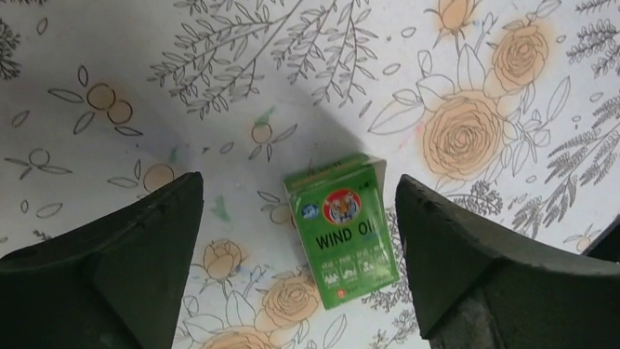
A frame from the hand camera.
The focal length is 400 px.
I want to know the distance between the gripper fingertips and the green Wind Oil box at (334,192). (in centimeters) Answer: 1.5cm
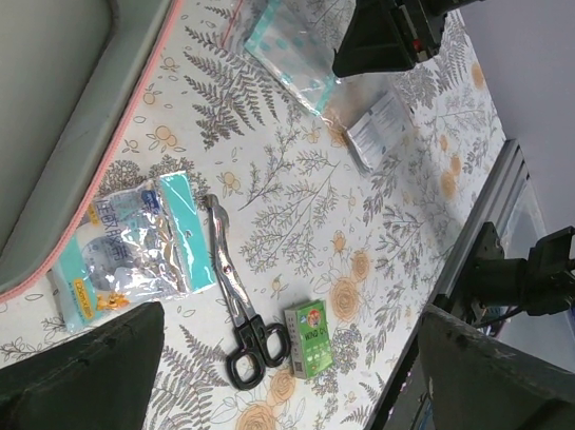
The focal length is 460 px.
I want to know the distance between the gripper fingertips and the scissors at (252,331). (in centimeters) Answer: 20.4cm
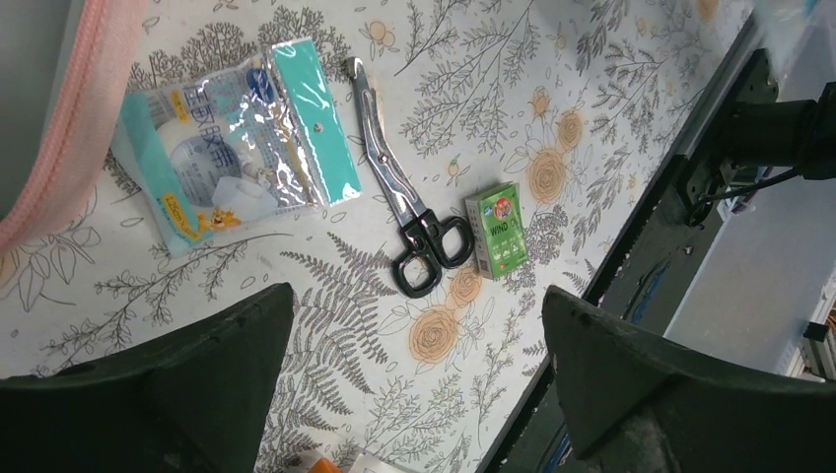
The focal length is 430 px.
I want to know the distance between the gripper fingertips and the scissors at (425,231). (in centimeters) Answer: 12.1cm
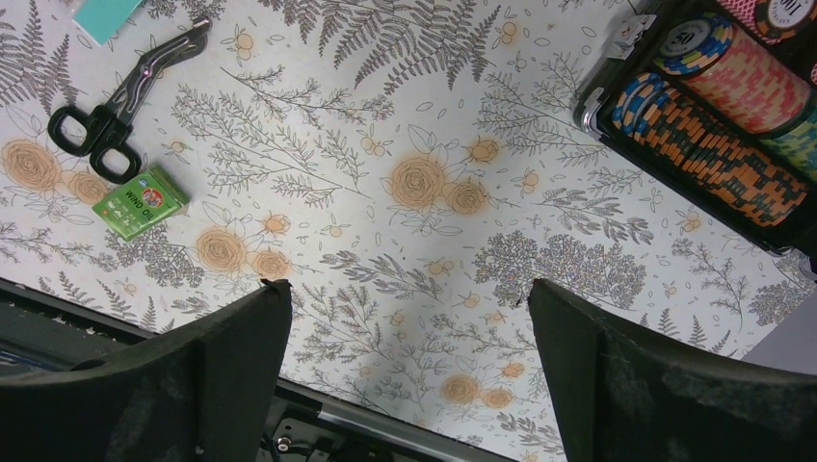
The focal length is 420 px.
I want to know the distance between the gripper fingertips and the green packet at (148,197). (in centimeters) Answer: 25.3cm
